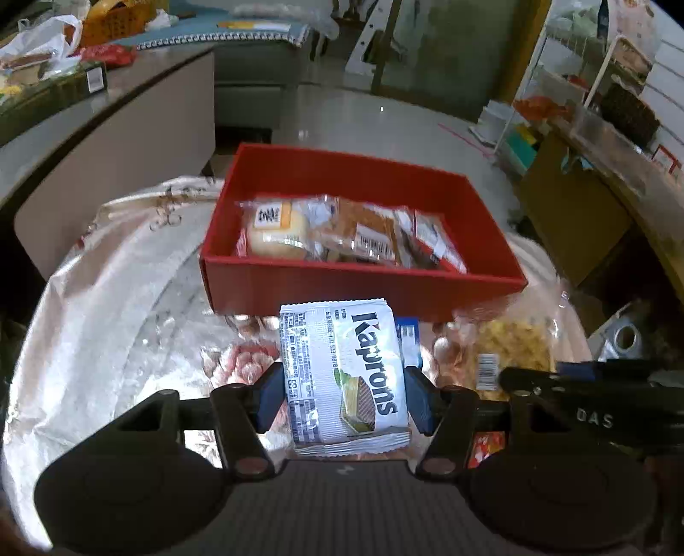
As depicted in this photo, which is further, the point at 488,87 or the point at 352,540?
the point at 488,87

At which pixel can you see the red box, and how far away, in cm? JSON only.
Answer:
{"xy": [363, 286], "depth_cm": 24.6}

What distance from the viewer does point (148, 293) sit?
25.9 cm

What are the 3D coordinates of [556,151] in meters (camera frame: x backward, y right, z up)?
(-0.662, 0.582, 0.402)

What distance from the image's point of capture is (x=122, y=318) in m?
0.237

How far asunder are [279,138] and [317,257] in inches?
37.61

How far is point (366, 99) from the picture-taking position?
1.463m

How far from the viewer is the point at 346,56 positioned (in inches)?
81.94

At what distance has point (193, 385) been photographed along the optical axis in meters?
0.221

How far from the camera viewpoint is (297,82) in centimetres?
74.7

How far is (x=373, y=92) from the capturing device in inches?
60.55

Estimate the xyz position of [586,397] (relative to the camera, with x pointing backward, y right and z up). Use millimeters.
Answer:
(-108, 109, -45)

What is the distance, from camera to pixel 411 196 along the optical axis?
1.290 feet

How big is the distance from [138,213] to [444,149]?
4.125ft

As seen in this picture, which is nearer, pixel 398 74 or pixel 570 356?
pixel 570 356

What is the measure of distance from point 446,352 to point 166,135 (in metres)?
0.541

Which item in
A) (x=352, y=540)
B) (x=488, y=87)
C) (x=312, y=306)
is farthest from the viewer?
(x=488, y=87)
